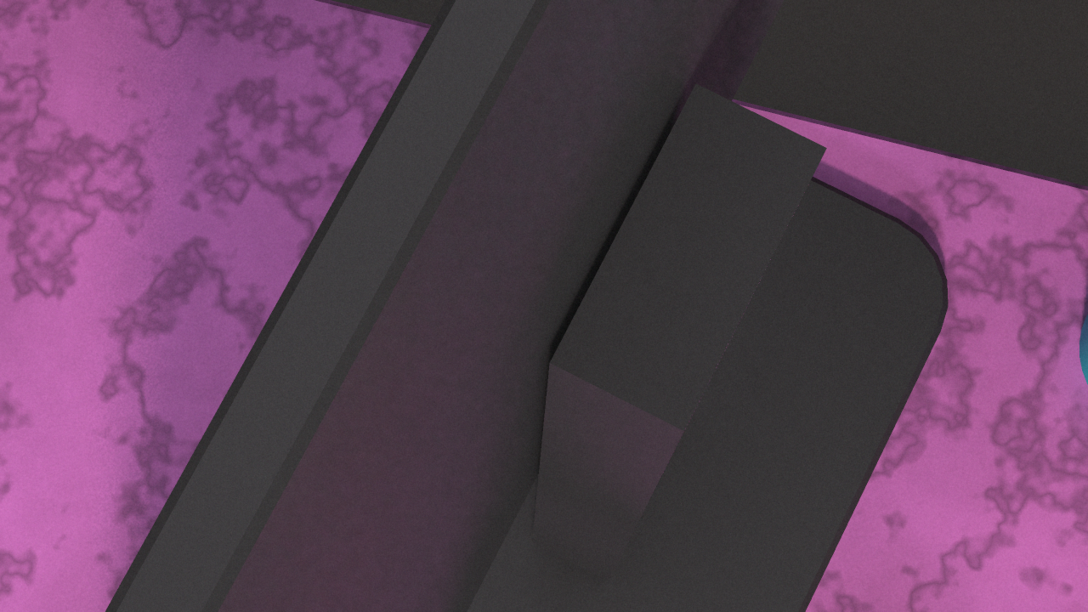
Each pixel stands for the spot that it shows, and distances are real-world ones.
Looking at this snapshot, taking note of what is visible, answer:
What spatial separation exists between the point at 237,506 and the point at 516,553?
45.0 cm

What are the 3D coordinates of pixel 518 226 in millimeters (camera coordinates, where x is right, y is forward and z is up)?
(-3, 238, 9)

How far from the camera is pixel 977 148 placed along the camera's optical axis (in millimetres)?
1164

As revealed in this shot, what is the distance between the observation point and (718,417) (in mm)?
628

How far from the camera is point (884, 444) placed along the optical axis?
62.8 centimetres

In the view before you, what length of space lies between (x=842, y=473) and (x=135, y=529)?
0.683 ft

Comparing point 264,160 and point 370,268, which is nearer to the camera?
point 370,268

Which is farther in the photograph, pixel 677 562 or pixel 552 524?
pixel 677 562

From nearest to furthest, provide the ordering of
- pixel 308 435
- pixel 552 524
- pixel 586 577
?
1. pixel 308 435
2. pixel 552 524
3. pixel 586 577

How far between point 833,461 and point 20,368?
0.243 m

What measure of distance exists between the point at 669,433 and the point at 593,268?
3.2 centimetres

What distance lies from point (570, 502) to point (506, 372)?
0.198 metres

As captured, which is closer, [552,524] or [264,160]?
[552,524]

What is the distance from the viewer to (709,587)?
2.024ft

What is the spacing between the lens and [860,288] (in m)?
0.637

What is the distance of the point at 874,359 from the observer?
632 mm

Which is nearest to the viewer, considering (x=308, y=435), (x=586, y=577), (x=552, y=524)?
(x=308, y=435)

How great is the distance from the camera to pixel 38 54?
65.9 centimetres

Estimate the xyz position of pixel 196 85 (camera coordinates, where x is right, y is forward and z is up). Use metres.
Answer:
(-0.107, 0.658, 0.068)

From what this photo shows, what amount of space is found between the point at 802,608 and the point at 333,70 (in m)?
0.217

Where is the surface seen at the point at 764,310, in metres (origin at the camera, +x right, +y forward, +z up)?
(0.066, 0.635, -0.001)

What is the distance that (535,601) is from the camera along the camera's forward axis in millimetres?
615

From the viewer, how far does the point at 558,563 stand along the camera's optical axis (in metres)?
0.618
